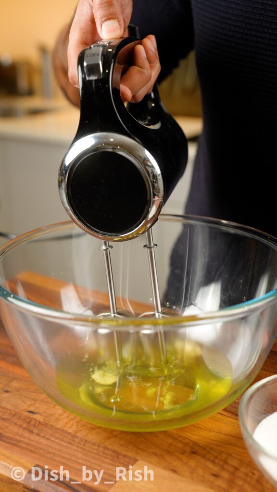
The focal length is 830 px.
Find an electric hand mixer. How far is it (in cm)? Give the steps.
Position in the image: (120, 160)
Edges: (110, 42), (118, 360)
Span in pixels = √((118 − 110)² + (360 − 42)²) = 318 px
True span ≈ 28.0 cm
Distance from the camera = focal length × true span / span in pixels = 830 × 28.0 / 318 = 73.1 cm
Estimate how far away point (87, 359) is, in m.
0.75
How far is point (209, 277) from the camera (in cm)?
92.5
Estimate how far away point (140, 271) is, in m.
0.95
